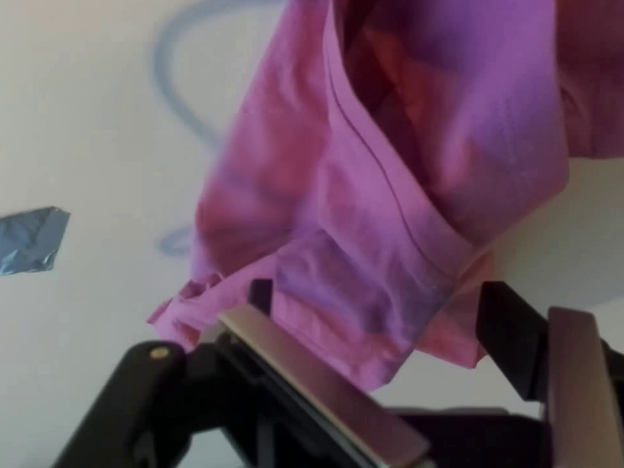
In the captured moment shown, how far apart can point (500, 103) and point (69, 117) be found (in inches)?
7.25

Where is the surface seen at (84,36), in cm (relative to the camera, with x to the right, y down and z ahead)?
(-9.5, -8.2, 19.5)

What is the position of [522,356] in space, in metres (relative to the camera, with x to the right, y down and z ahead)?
(0.059, 0.035, 0.137)

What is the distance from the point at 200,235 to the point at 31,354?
189mm

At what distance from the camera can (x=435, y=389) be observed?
346 millimetres

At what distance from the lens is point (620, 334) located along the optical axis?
30.0cm

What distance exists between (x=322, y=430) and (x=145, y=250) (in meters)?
0.210

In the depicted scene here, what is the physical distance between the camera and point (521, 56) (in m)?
0.134

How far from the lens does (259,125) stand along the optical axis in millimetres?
206

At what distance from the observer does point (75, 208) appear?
0.249 meters

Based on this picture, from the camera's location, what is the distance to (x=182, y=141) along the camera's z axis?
8.85 inches

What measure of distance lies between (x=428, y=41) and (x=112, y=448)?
0.165 m

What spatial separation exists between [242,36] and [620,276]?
0.240 meters

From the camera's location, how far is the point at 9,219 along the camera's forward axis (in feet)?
0.829

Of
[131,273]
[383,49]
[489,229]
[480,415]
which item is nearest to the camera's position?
[480,415]

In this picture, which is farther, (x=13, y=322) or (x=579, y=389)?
(x=13, y=322)

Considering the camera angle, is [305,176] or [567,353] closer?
[567,353]

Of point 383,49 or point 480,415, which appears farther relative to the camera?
point 383,49

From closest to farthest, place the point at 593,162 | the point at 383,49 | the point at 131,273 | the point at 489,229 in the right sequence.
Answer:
the point at 489,229
the point at 383,49
the point at 593,162
the point at 131,273

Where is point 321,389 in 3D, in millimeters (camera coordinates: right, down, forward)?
(2, 29, 89)

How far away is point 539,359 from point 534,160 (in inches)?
2.26

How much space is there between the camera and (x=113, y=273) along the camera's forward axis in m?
0.277

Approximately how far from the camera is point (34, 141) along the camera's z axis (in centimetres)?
22.4
